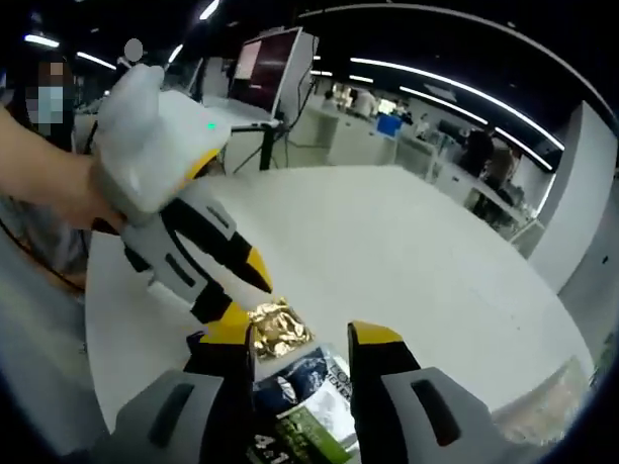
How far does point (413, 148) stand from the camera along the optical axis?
1649 millimetres

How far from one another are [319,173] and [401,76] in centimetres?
469.8

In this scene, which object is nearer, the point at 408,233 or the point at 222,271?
the point at 222,271

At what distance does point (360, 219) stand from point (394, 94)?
478.4cm

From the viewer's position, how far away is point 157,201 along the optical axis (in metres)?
0.089

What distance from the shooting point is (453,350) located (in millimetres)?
221

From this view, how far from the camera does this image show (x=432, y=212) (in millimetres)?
606

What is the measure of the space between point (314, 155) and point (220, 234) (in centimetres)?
322.1

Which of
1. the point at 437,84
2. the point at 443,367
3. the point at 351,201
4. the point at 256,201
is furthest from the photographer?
the point at 437,84

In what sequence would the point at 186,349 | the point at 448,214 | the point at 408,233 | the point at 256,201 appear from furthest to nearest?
the point at 448,214 > the point at 408,233 > the point at 256,201 > the point at 186,349

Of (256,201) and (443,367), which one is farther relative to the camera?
(256,201)

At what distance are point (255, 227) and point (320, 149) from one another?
10.759 ft

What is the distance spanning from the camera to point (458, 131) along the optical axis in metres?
3.309

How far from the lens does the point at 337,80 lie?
3.989m

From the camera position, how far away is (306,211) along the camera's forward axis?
42.3 cm

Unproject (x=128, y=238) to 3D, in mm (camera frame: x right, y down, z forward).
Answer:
(-108, 4, 95)

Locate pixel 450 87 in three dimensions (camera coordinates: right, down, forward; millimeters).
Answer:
(2962, -2974, 2958)

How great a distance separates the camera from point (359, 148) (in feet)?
8.082

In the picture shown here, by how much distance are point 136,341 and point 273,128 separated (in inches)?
19.35

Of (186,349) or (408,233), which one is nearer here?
(186,349)

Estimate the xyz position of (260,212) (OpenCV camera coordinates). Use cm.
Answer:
(-8.9, -3.5, 38.4)

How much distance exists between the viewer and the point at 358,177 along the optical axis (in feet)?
2.210

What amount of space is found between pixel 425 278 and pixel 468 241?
33.5cm
